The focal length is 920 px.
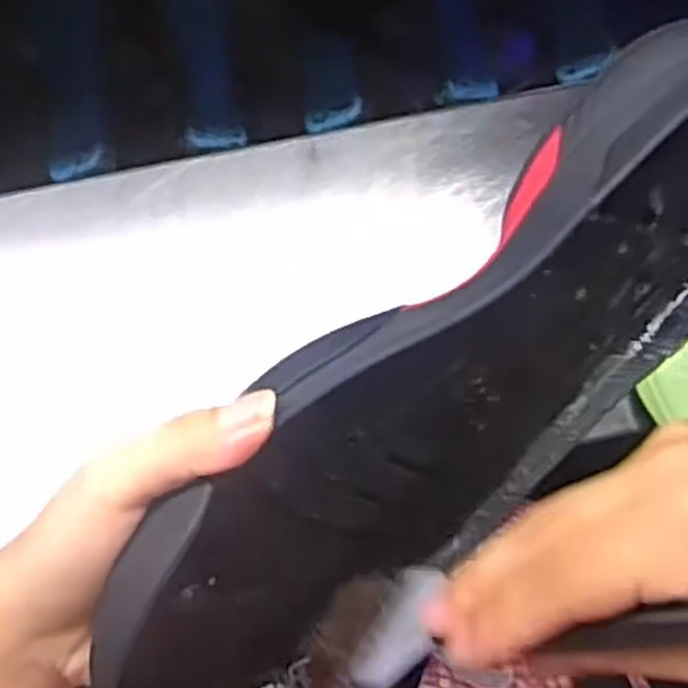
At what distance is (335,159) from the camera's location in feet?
2.031

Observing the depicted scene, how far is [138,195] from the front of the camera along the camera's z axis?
0.621 m

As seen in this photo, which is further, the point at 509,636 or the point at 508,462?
the point at 508,462

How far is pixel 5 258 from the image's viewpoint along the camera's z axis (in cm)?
61.0

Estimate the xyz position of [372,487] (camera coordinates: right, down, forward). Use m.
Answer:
(0.010, 0.049, 0.318)

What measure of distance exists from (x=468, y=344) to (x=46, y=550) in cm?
14.5

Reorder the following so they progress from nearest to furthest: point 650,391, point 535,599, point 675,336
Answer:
point 535,599, point 675,336, point 650,391

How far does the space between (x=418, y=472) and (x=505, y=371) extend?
0.047 meters

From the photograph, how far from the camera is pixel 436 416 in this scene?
1.044 ft

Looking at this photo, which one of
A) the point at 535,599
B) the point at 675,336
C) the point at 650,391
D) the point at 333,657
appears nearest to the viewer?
the point at 535,599

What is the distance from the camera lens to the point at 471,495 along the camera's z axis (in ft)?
1.112

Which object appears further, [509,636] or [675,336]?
[675,336]

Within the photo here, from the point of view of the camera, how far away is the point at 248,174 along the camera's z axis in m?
0.621

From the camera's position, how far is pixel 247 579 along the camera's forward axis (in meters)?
0.299

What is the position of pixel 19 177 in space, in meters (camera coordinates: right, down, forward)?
(-0.247, -0.127, 0.697)

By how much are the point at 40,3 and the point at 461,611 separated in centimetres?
61.7

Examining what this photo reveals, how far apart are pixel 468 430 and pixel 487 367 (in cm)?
2.6

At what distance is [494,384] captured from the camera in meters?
0.321

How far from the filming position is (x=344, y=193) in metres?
0.613

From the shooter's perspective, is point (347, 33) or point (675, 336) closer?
point (675, 336)

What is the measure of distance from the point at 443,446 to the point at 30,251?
0.387 meters

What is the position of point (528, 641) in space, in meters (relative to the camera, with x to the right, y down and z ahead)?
(0.048, 0.077, 0.242)

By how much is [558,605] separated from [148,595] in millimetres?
109
